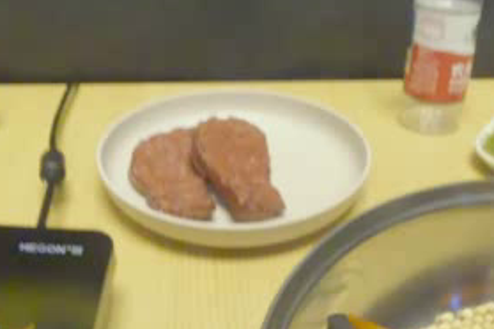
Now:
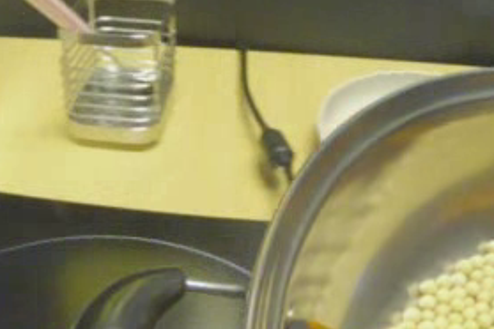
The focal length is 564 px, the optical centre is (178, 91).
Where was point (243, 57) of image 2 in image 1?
[71, 91]
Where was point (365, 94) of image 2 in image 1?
[167, 117]
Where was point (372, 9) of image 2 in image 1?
[199, 34]
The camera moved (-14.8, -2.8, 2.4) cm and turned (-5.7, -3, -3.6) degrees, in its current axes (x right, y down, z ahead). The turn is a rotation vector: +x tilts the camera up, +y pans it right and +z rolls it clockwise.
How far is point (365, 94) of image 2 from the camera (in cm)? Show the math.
In image 1: (167, 117)
Lens distortion: too large to triangulate
Estimated depth ≈ 47.5 cm
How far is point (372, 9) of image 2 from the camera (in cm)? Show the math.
In image 1: (199, 34)
Lens distortion: too large to triangulate
Estimated depth ≈ 57.6 cm
